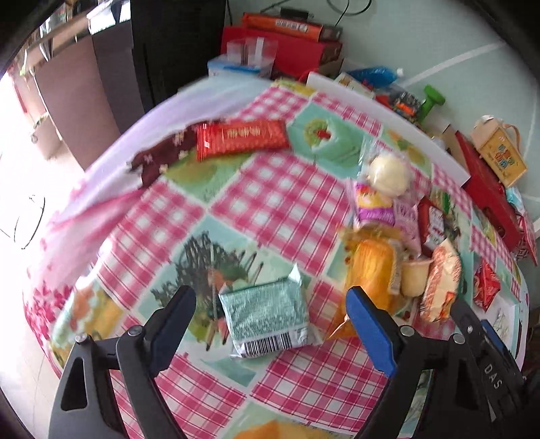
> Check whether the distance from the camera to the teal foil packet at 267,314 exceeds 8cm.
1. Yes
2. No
1
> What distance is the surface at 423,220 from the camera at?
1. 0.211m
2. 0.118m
1
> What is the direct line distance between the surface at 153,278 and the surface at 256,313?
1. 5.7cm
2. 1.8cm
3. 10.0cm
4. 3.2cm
3
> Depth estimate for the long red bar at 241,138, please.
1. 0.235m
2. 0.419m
1
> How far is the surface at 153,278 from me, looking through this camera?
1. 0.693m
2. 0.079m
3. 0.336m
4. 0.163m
4
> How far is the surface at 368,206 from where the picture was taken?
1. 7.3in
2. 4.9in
1
